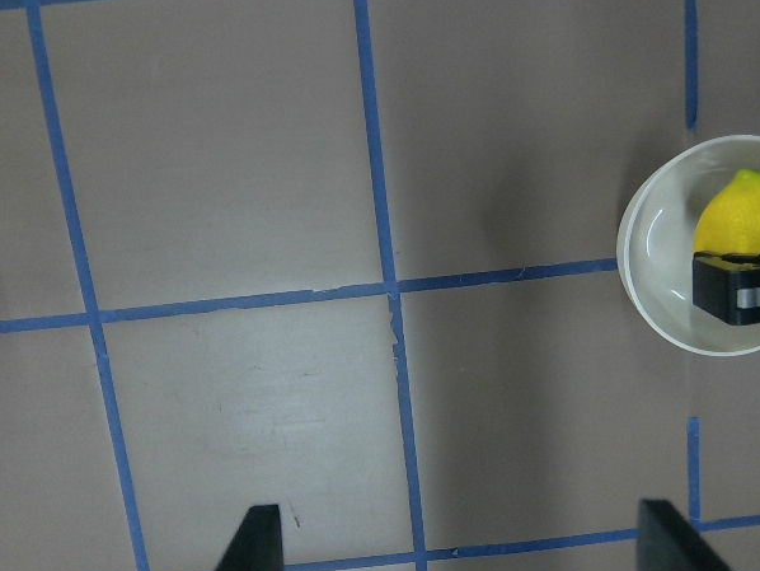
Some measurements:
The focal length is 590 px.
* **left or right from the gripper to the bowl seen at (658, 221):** Right.
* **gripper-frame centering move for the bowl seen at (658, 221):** Right by 179 mm, up by 87 mm.
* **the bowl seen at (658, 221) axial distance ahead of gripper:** 312 mm.
